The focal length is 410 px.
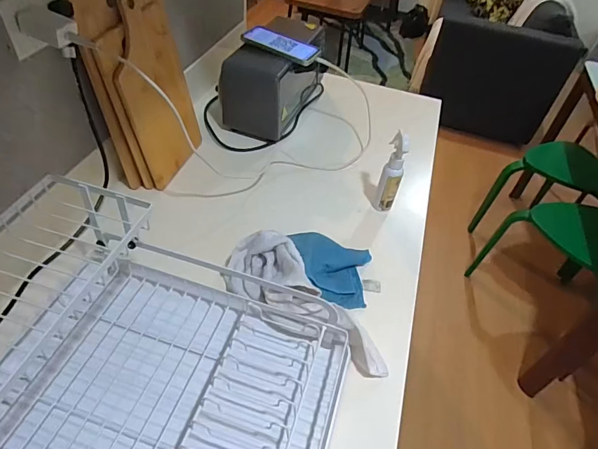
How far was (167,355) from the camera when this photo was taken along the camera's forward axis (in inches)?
22.38

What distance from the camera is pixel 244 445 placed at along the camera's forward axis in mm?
488

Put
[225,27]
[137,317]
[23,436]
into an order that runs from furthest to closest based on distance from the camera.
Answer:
[225,27] → [137,317] → [23,436]

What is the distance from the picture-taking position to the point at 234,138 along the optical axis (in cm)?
90.5

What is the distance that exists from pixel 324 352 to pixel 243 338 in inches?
4.70

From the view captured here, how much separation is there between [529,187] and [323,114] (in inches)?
59.50

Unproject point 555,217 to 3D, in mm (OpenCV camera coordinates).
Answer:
(872, -22, 1409)

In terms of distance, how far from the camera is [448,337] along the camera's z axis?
4.872ft

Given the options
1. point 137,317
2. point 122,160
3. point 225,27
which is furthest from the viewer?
point 225,27

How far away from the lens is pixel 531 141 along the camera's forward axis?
2404 mm

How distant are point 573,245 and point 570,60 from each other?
132.1cm

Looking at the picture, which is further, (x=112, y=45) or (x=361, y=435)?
(x=112, y=45)

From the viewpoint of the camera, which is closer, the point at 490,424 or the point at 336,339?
the point at 336,339

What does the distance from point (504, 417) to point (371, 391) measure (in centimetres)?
106.4

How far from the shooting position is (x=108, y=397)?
1.695 ft

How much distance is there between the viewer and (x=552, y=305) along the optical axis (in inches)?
61.86

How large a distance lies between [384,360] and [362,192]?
1.176 feet

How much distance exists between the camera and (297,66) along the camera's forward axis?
2.820 ft

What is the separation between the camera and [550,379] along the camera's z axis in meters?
1.413

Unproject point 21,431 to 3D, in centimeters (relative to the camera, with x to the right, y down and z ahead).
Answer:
(-32.0, 23.8, 47.7)

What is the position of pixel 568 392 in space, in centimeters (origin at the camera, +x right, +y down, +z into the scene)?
(90.4, 56.6, 139.1)

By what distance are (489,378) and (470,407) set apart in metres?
0.146

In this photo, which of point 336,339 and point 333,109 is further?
point 333,109
